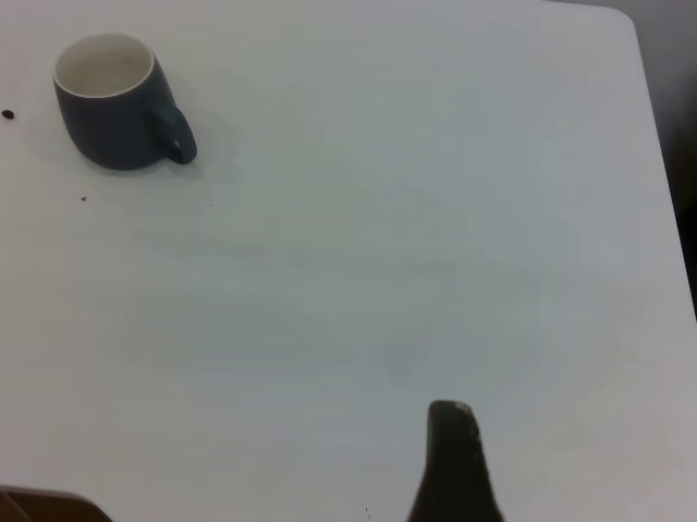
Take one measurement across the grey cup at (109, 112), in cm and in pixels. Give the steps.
True size ≈ 9.3 cm
Edges: (69, 132), (168, 85)
Size in pixels = sqrt((168 - 69)^2 + (132 - 85)^2) = 110 px
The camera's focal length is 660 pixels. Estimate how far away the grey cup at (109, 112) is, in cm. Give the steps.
Depth = focal length * true size / size in pixels = 660 * 9.3 / 110 = 55.8 cm
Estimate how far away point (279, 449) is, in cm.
47.3
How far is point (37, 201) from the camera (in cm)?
58.0
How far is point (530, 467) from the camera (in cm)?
47.1
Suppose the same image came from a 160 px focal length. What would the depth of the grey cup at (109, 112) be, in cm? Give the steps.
Depth = focal length * true size / size in pixels = 160 * 9.3 / 110 = 13.5 cm
